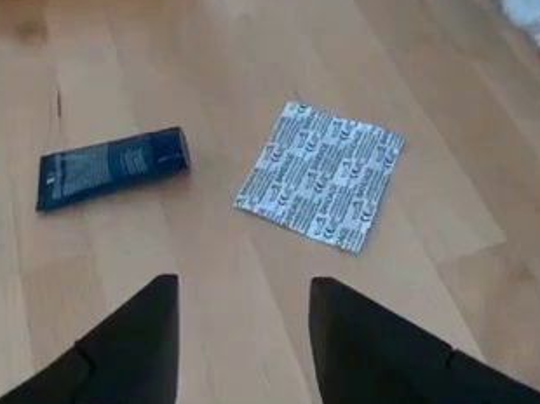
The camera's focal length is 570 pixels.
If the blister pack were nudged slightly to the left from the camera's view, would the blister pack and the dark tube end up closer together or further apart? Answer: closer together
If the arms must not cross, with one working from the image's left and the other from its right, which object goes to the right arm, the blister pack or the dark tube? Answer: the blister pack
